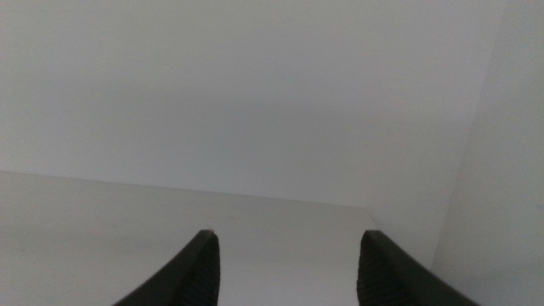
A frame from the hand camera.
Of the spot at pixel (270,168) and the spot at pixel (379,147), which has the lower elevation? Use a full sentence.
The one that's lower is the spot at pixel (270,168).
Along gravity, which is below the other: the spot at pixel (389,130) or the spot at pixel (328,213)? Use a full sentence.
The one that's lower is the spot at pixel (328,213).
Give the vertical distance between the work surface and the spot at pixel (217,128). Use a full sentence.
The spot at pixel (217,128) is 11.8 centimetres above the work surface.
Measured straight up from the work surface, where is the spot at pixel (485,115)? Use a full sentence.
Measured up from the work surface, the spot at pixel (485,115) is at 18.8 centimetres.
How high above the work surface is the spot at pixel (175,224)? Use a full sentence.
Measured up from the work surface, the spot at pixel (175,224) is at 0.0 centimetres.
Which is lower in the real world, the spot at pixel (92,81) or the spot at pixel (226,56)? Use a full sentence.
Of the spot at pixel (92,81) and the spot at pixel (226,56), the spot at pixel (92,81) is lower.
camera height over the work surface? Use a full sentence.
The lens's height over the work surface is 27.7 centimetres.
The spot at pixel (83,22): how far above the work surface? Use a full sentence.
Measured up from the work surface, the spot at pixel (83,22) is at 26.3 centimetres.
